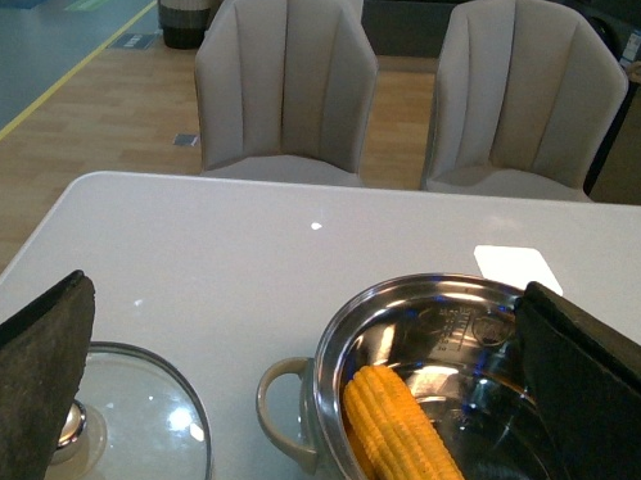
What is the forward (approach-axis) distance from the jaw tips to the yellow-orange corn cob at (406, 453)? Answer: 111 mm.
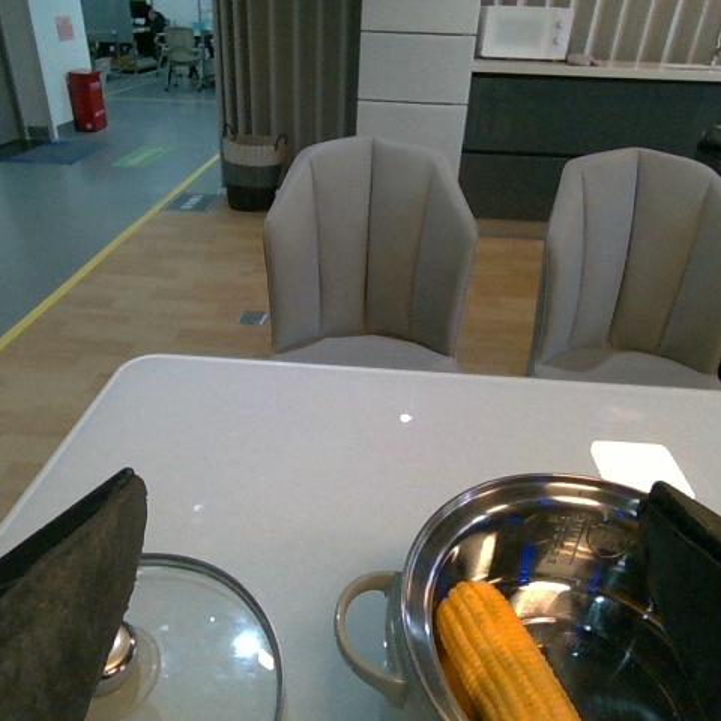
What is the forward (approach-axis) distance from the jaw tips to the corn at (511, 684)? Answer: 111 mm.
